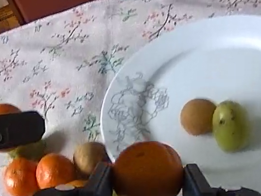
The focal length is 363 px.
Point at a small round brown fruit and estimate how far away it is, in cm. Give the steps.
Location: (198, 116)
Opposite edges: (193, 135), (200, 99)
Size in the image = sqrt((200 - 193)^2 + (135 - 99)^2) = 37 px
Real size ≈ 2.7 cm
Distance from the camera = focal length * real size / size in the image = 363 * 2.7 / 37 = 26.5 cm
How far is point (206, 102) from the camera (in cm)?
26.4
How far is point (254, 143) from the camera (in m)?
0.25
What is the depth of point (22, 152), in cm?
29.2
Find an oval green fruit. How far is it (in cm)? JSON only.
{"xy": [229, 126], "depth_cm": 23.9}
